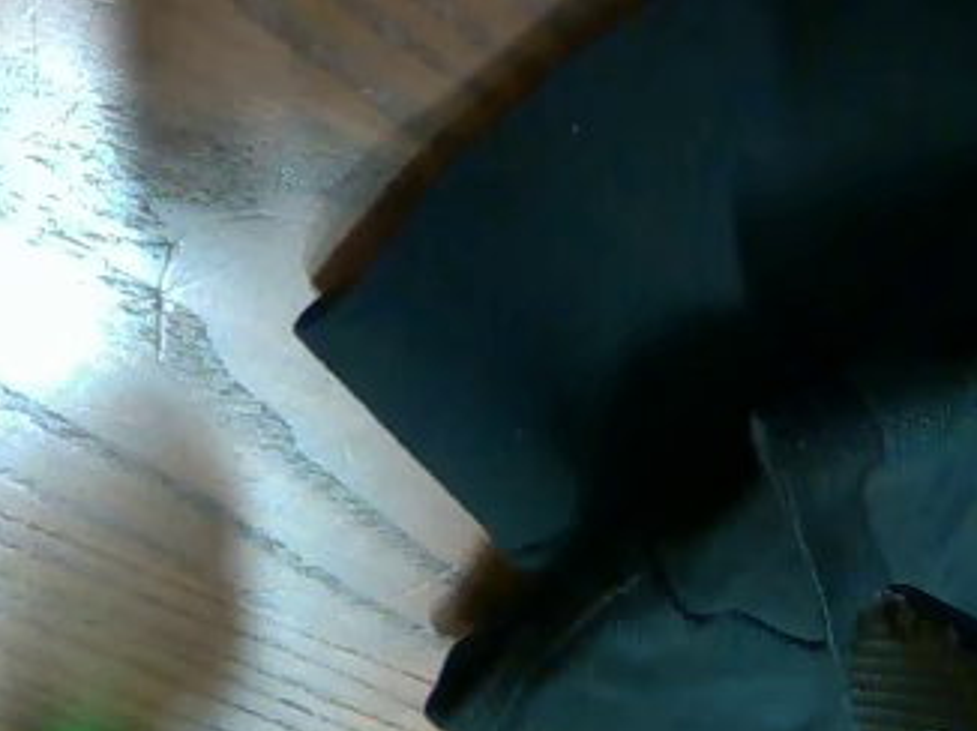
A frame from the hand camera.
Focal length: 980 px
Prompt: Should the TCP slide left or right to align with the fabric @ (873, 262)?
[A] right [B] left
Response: A

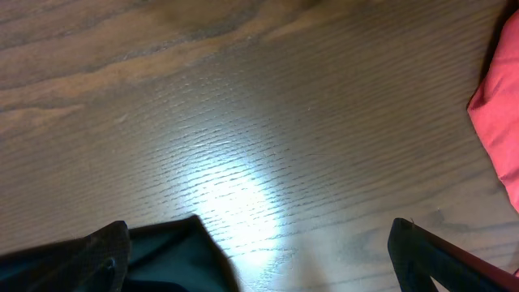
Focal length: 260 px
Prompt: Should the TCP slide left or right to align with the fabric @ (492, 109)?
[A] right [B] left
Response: A

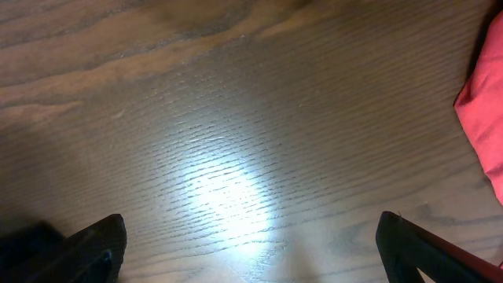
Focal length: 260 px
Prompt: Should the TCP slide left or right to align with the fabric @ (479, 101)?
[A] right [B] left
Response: A

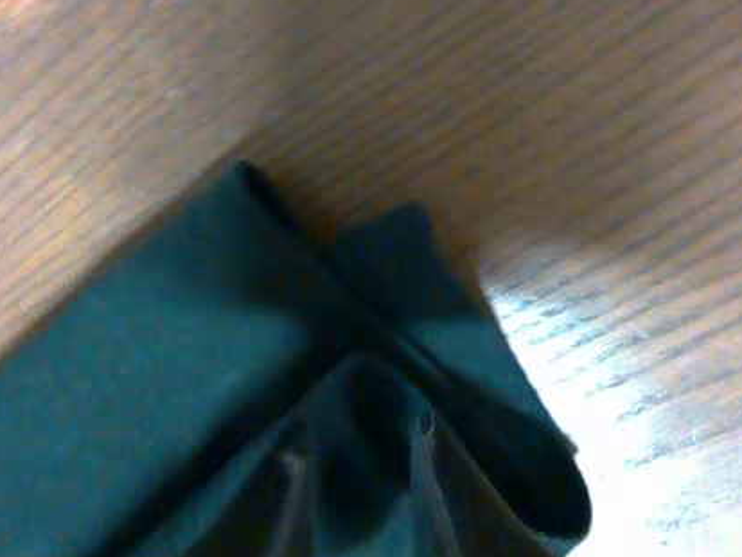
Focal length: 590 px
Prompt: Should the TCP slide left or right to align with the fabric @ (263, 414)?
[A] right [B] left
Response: B

